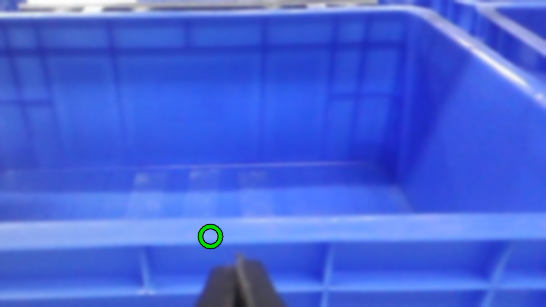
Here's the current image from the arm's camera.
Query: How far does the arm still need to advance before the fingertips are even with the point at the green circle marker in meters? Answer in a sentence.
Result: Moving straight along its axis, the tool tip reaches the level of the point at the green circle marker after 0.06 metres.
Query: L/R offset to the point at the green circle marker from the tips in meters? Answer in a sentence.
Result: The TCP must translate sideways to align with the point at the green circle marker, by 0.01 metres to the left.
